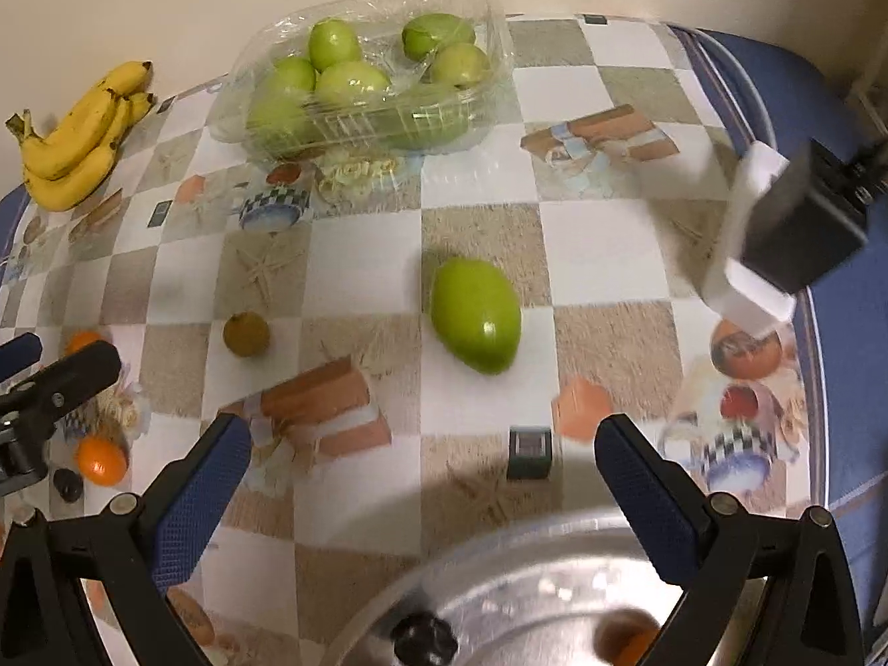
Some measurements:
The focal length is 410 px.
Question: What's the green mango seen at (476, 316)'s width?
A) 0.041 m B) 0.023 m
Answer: A

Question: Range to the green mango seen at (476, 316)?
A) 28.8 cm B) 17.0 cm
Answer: B

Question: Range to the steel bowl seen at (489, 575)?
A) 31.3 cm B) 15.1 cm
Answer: B

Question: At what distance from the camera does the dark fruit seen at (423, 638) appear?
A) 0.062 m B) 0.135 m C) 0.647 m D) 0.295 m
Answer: B

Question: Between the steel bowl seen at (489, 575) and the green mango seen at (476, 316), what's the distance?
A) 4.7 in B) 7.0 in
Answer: A

